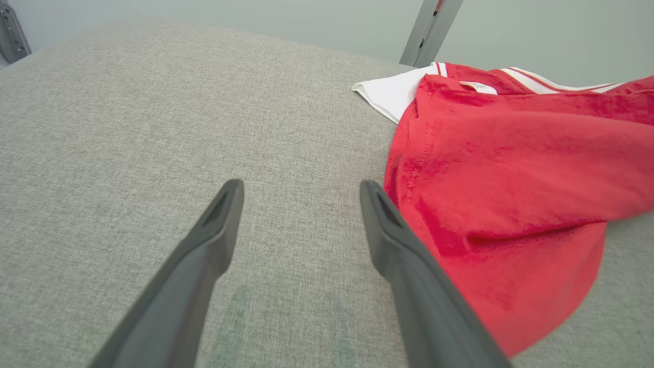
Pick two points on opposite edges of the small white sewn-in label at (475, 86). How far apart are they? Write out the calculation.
True span ≈ 4.0 cm
Endpoints: (459, 82), (497, 92)
Span in pixels = √((497 - 459)² + (92 - 82)²) = 39 px
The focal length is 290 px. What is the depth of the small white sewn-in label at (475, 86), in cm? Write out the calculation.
Depth = focal length × true span / span in pixels = 290 × 4.0 / 39 = 29.7 cm
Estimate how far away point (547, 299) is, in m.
0.143
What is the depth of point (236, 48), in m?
0.336
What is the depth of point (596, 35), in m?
0.594
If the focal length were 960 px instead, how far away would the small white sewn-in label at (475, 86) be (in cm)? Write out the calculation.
Depth = focal length × true span / span in pixels = 960 × 4.0 / 39 = 98.5 cm
